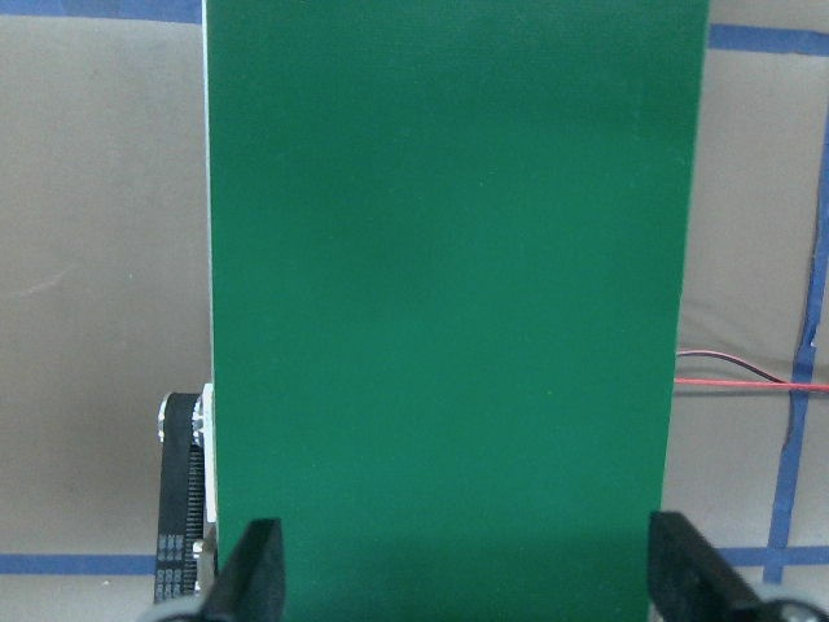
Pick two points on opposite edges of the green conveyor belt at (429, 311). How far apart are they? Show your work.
Real span ~ 14.5 cm
Opposite edges: (214, 311), (676, 311)
Span in pixels = 676 - 214 = 462 px
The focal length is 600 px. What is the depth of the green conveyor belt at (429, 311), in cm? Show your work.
Distance = focal length * real span / span in pixels = 600 * 14.5 / 462 = 18.8 cm
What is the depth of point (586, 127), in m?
0.183
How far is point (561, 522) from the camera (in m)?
0.204
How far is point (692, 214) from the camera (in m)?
0.263
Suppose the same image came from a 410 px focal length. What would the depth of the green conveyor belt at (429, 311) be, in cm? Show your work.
Distance = focal length * real span / span in pixels = 410 * 14.5 / 462 = 12.9 cm
